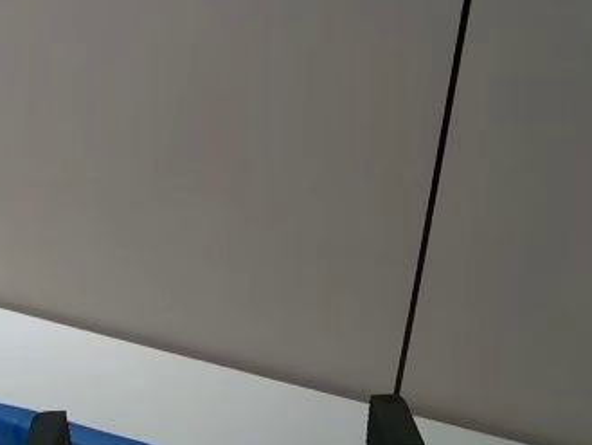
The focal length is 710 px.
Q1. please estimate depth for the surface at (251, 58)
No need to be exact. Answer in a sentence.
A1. Looking through the camera, the surface at (251, 58) is about 48 cm away.

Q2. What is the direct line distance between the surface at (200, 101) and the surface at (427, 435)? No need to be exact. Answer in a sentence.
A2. As the crow flies, the surface at (200, 101) to the surface at (427, 435) is 28 cm.

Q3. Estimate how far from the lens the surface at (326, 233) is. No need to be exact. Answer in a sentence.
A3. The surface at (326, 233) is at a depth of 51 cm.

